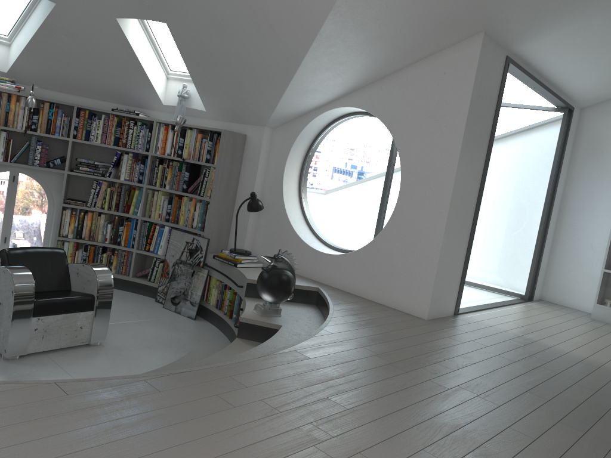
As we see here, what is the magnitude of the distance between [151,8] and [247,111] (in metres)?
1.39

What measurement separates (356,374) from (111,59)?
451cm

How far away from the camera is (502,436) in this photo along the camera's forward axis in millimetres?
2461

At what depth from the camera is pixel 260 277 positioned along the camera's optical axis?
4374 mm

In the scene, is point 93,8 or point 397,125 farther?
point 93,8

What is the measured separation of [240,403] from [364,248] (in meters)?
2.84

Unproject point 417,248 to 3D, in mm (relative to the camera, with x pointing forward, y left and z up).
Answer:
(4614, -981, -308)

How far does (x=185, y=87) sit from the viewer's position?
20.0ft

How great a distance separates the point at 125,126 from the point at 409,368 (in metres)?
4.47

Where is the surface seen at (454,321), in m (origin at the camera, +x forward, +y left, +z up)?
(4.66, -1.31, -0.95)

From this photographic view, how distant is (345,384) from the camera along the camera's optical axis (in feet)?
9.01

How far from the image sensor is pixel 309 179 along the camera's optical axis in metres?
35.6

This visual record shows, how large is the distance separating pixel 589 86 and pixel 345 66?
10.1 feet

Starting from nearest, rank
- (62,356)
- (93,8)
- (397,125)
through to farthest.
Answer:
1. (62,356)
2. (397,125)
3. (93,8)

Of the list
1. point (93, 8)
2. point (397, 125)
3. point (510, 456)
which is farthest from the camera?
point (93, 8)

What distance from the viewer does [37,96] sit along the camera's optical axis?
20.2 ft

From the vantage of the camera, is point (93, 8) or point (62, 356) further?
point (93, 8)

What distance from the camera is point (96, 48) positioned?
18.5 ft

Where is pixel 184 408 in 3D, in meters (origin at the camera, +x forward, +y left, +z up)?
(2.18, 0.50, -0.81)

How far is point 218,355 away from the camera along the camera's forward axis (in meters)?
3.78

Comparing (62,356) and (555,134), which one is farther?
(555,134)

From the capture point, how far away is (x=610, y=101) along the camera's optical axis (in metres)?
6.41

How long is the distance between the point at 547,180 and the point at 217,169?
24.7 metres
